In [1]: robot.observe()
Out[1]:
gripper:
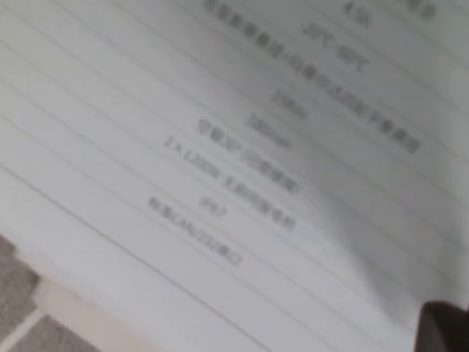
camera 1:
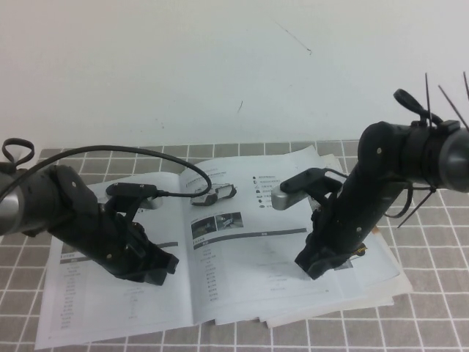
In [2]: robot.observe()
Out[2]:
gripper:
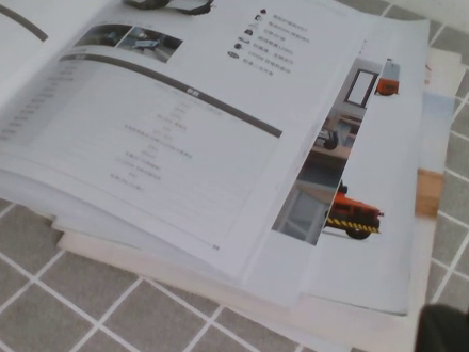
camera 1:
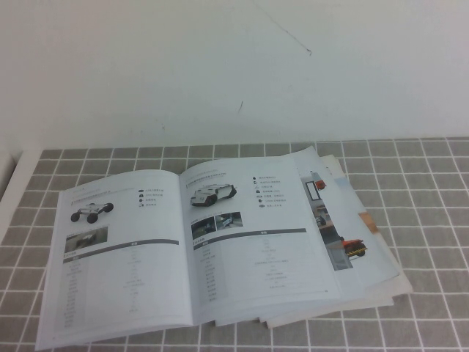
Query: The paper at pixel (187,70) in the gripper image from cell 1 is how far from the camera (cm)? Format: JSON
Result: {"estimate_cm": 12.6}
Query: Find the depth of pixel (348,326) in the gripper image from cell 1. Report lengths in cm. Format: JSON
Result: {"estimate_cm": 13.2}
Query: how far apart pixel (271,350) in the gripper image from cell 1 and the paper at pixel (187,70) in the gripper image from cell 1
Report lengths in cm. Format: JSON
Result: {"estimate_cm": 6.1}
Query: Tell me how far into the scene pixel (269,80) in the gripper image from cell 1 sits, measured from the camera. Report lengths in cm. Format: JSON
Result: {"estimate_cm": 12.3}
